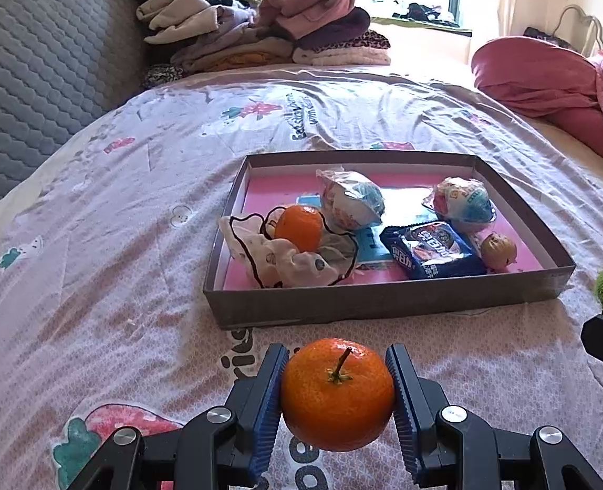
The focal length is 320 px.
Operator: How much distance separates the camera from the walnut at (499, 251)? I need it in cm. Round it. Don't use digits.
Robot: Twenty-three centimetres.
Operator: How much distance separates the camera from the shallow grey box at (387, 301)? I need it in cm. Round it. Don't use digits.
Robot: Twenty-one centimetres.
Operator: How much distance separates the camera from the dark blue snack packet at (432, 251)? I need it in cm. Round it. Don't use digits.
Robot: Twenty-four centimetres.
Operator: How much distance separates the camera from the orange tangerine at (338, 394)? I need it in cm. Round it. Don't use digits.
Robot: Nine centimetres.
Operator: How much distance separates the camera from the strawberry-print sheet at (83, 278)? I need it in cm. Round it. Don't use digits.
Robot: Twenty-six centimetres.
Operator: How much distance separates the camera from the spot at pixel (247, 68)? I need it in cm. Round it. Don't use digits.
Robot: One hundred eleven centimetres.
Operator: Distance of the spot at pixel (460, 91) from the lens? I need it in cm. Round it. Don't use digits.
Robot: Sixty-eight centimetres.
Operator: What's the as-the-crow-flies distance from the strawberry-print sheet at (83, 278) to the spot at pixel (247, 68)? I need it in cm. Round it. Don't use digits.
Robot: One hundred ten centimetres.
